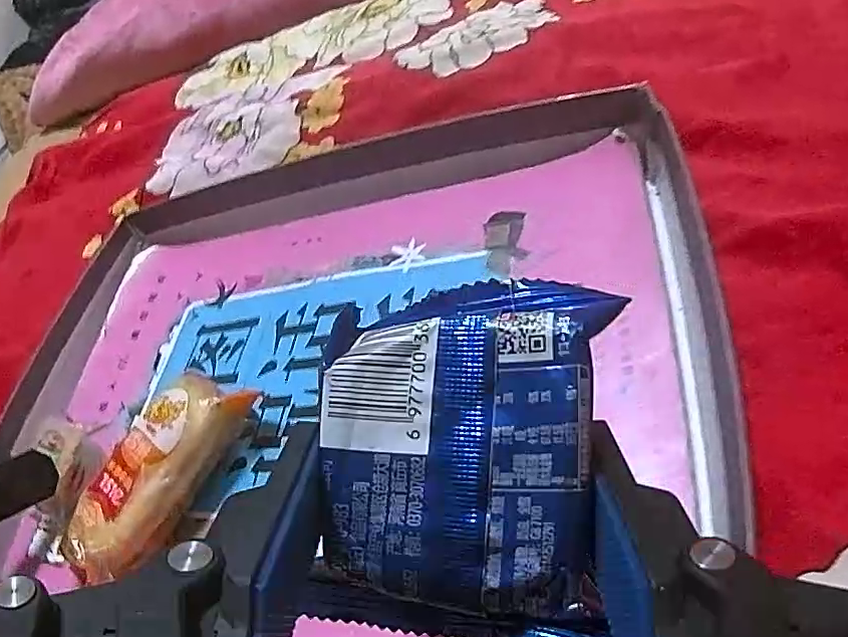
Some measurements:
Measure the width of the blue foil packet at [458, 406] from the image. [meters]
0.047 meters
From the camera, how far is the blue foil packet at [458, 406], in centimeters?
10.1 centimeters
